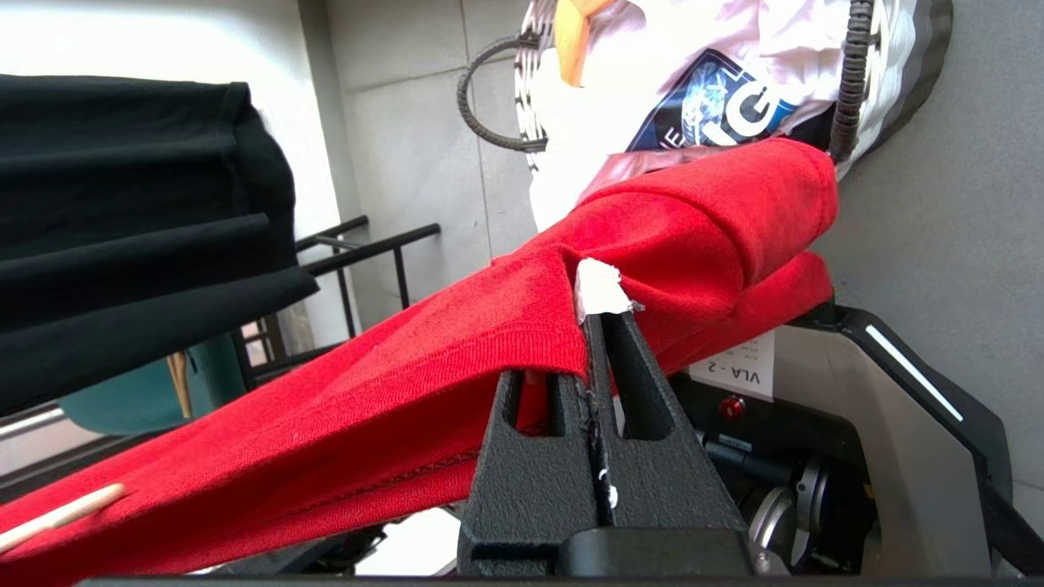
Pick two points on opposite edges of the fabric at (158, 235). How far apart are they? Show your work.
Physical span ~ 35.2 cm
Edge pixels: (158, 81), (158, 358)
Apparent span = 358 - 81 = 277 px
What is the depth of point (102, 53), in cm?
117.8
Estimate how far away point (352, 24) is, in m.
1.42
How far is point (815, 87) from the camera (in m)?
0.38
